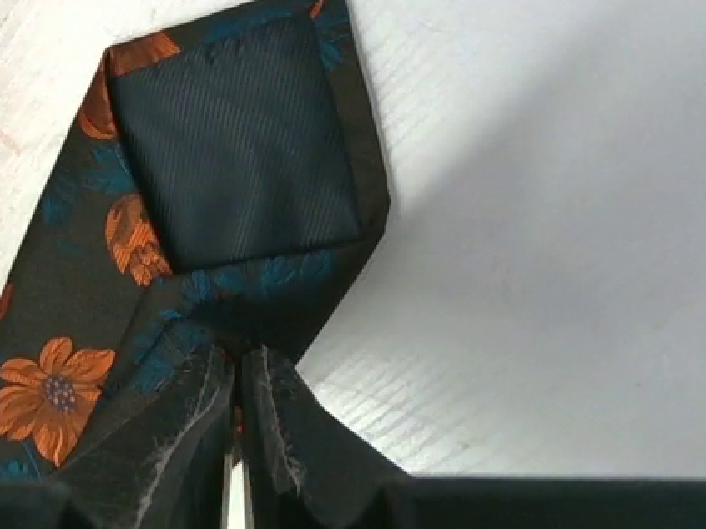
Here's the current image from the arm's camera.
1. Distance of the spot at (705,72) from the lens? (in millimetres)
150
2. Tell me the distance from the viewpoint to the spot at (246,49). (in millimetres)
158
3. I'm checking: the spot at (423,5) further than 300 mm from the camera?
No.
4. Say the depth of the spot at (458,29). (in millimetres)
153
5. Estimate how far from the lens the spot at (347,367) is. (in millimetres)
175
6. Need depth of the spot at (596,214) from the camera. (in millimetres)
159
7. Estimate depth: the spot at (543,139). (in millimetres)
156
